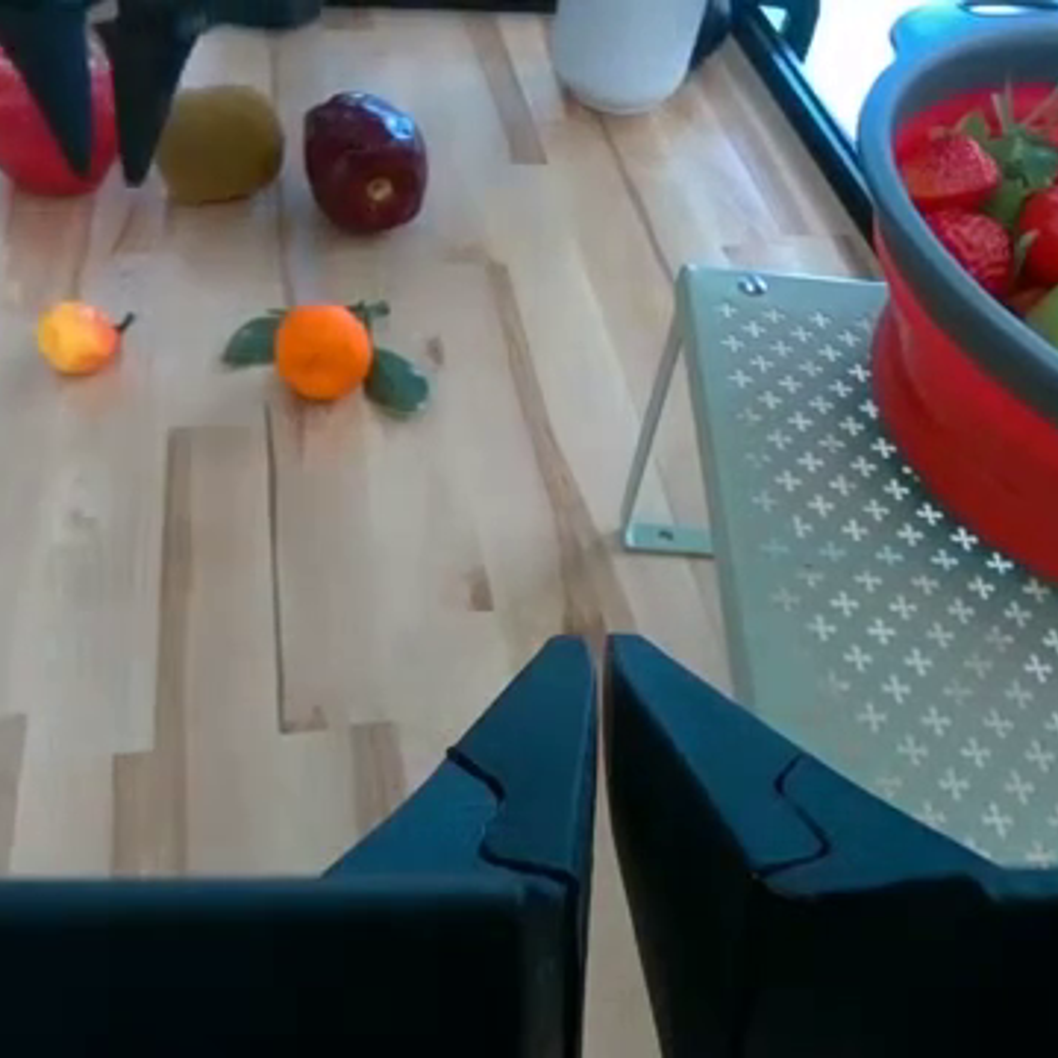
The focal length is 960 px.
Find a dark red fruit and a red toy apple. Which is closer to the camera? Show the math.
Dark red fruit: at (953, 174), depth ≈ 25.8 cm
Red toy apple: at (7, 121), depth ≈ 47.6 cm
Compare the depths: 25.8 < 47.6
Answer: dark red fruit
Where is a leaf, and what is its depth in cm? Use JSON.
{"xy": [398, 383], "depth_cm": 45.1}
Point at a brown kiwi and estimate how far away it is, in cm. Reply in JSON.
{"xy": [221, 142], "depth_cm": 49.1}
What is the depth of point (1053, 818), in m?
0.21
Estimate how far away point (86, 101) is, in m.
0.40
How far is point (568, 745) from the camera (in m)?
0.08
